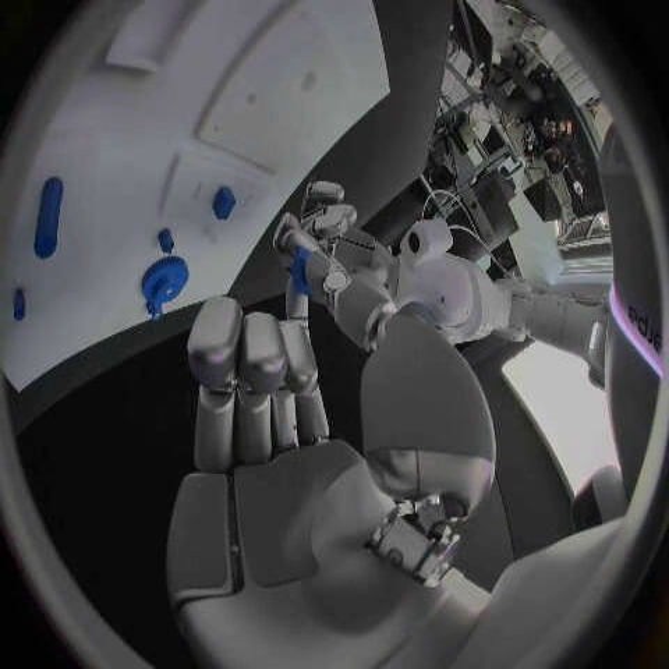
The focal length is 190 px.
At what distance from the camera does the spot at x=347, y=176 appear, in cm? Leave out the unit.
29.8
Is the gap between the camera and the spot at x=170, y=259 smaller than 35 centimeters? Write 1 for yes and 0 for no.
1
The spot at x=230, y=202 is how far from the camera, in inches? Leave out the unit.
5.8
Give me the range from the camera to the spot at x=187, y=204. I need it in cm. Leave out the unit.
13.0
